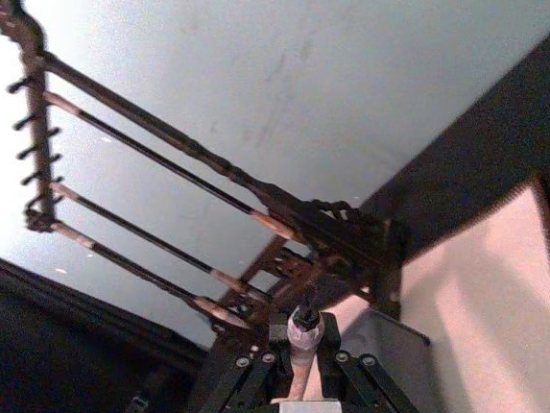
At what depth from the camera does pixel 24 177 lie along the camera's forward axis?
735 mm

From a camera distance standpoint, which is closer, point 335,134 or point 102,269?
point 335,134

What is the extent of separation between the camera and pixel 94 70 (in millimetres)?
481

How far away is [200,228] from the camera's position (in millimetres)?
671

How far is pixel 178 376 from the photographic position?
1093mm

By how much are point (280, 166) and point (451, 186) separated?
238mm

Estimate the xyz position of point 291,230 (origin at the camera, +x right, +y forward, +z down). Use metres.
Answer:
(0.013, 0.309, 0.020)

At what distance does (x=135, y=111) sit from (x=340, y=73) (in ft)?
0.69

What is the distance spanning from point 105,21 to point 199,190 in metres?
0.26

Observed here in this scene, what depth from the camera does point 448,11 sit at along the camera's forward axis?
31.4cm

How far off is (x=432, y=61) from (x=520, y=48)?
0.07 metres

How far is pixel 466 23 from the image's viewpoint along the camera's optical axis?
31.6 centimetres

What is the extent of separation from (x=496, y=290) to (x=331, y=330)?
12.1 centimetres

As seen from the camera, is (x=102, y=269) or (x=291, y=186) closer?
(x=291, y=186)

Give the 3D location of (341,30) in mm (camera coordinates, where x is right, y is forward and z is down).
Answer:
(63, 354, -167)

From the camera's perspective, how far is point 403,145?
422mm

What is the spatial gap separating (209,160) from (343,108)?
18.6cm

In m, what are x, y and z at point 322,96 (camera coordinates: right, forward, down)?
(0.051, 0.410, -0.120)

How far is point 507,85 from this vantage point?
31.7cm

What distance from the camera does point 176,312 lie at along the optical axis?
39.64 inches

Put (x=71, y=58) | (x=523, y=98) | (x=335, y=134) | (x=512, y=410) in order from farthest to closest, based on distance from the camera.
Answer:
(x=71, y=58), (x=335, y=134), (x=523, y=98), (x=512, y=410)

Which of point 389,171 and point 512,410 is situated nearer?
point 512,410

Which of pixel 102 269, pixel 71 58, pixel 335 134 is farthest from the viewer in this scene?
pixel 102 269
